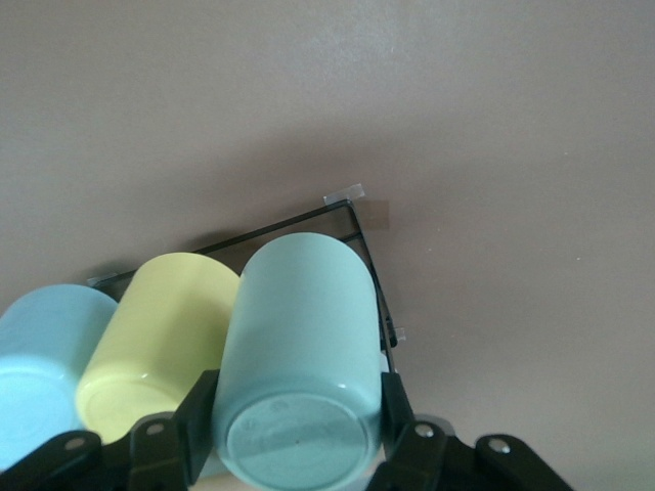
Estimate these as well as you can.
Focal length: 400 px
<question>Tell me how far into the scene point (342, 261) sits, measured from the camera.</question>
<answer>17.6 cm</answer>
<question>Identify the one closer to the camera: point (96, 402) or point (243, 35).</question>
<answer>Point (96, 402)</answer>
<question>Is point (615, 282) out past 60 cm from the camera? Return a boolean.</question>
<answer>False</answer>
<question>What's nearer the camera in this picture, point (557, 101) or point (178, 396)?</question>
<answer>Point (178, 396)</answer>
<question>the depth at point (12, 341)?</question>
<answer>17.8 cm</answer>
